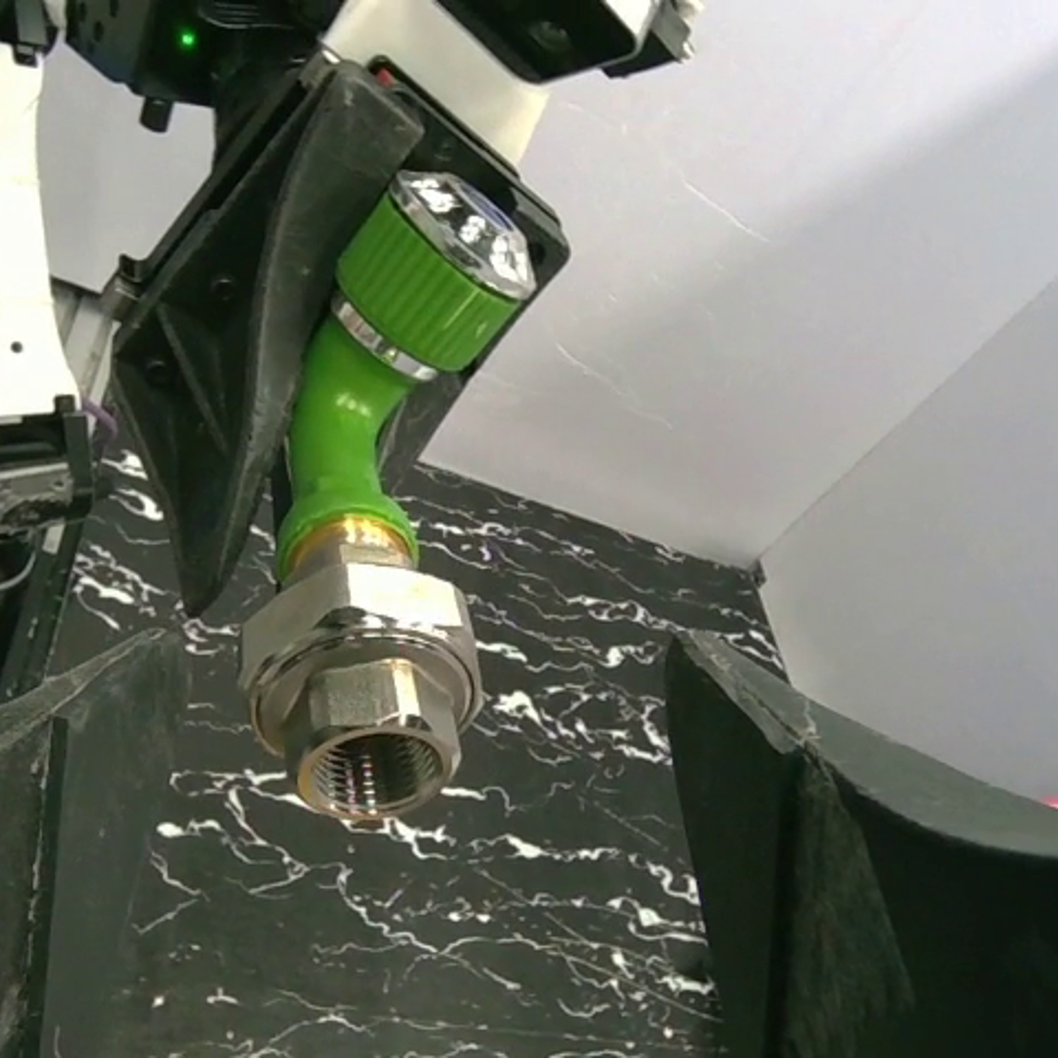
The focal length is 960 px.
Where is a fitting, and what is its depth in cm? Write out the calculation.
Location: (362, 677)
Endpoints: (277, 595), (457, 768)
Size in the image = sqrt((457 - 277)^2 + (768 - 595)^2) = 250 px
Actual size: about 4.0 cm
Depth = focal length * actual size / size in the image = 960 * 4.0 / 250 = 15.4 cm
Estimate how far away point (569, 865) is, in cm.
69.9
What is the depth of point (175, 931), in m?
0.53
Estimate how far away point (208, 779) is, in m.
0.60
